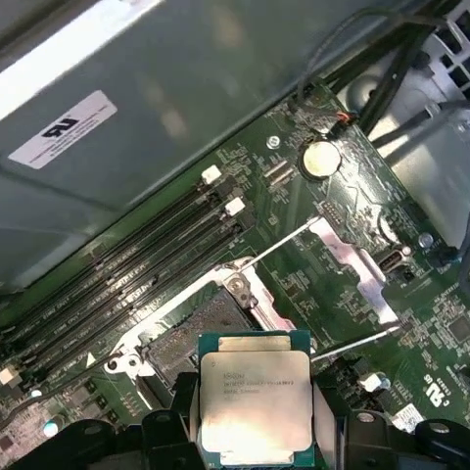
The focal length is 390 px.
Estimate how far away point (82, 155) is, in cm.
12.6
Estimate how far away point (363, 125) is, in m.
0.226
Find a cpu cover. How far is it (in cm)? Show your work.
Position in the image: (356, 265)
Edge pixels: (321, 218), (397, 318)
Span in pixels = sqrt((397 - 321)^2 + (318 - 218)^2) = 126 px
Real span ≈ 6.9 cm
Depth = focal length * real span / span in pixels = 390 * 6.9 / 126 = 21.4 cm
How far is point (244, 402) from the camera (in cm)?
14.9
